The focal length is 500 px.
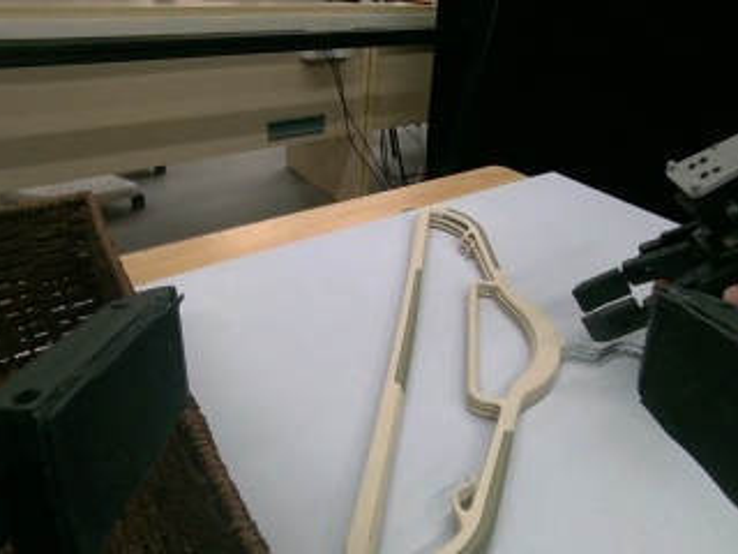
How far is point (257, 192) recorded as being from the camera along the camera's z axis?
2.059m

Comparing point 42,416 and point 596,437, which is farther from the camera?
point 596,437

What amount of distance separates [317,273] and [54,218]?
0.747ft

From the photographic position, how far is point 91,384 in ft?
0.210

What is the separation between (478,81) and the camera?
145.9 centimetres

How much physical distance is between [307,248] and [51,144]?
1103 millimetres

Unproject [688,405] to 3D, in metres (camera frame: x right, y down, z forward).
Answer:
(0.053, 0.021, 0.083)

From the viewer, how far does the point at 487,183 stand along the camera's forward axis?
74.1 centimetres

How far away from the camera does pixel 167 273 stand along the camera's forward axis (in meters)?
0.501

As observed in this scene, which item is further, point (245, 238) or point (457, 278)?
point (245, 238)

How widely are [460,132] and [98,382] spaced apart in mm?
1576

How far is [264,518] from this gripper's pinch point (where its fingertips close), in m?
0.212

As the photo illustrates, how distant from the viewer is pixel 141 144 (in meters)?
1.391

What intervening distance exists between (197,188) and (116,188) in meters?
0.343

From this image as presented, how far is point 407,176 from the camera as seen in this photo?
205.3cm

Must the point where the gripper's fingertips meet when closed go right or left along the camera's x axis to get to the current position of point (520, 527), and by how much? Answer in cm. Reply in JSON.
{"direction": "right", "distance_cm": 7.6}

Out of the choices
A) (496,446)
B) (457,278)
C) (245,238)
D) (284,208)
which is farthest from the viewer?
(284,208)

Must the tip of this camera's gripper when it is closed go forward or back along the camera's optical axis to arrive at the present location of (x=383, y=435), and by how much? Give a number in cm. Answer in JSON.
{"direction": "forward", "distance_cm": 20.5}

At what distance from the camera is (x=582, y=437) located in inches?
13.22

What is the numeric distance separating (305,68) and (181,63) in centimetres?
37.5

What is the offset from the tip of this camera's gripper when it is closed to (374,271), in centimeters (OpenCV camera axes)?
(-0.2, -1.3, 38.0)

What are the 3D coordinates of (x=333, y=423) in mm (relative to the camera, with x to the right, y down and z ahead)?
(-24, 97, 332)

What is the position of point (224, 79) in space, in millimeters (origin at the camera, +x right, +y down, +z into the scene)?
(-414, -566, 1424)

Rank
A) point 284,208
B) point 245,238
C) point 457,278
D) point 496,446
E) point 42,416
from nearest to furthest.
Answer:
point 42,416, point 496,446, point 457,278, point 245,238, point 284,208

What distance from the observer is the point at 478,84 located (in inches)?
57.56

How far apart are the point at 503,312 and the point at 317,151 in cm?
169.5

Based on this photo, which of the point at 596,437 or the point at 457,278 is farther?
the point at 457,278
